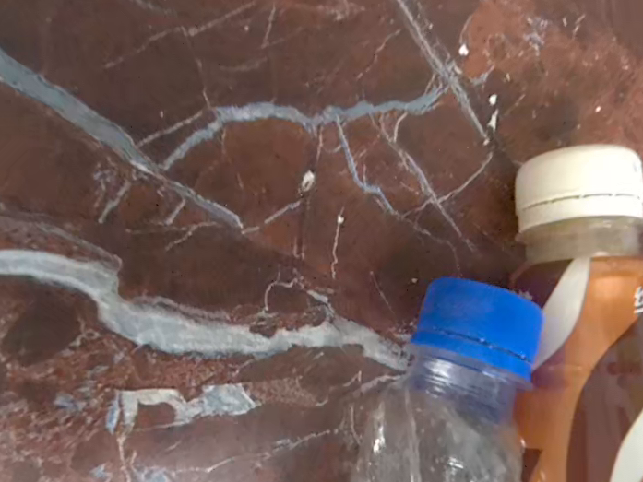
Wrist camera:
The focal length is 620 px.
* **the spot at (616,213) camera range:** 15.7 cm
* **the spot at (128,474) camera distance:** 15.0 cm
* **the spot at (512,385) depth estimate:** 14.7 cm
